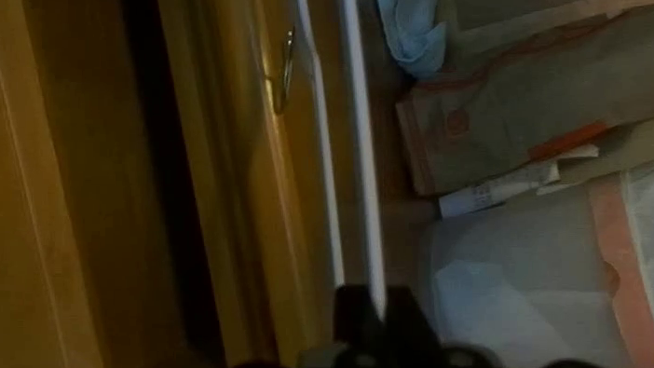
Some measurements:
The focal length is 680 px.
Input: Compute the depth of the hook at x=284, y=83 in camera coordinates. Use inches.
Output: 18.3 in from the camera.
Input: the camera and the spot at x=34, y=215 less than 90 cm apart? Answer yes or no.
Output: Yes
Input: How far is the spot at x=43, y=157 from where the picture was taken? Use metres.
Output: 0.406 m or so.
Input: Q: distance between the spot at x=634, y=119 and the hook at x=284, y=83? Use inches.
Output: It comes to 12.6 in.
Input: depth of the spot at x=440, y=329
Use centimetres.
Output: That's 66.3 cm.
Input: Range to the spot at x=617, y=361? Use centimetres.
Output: Somewhere near 59.8 cm.
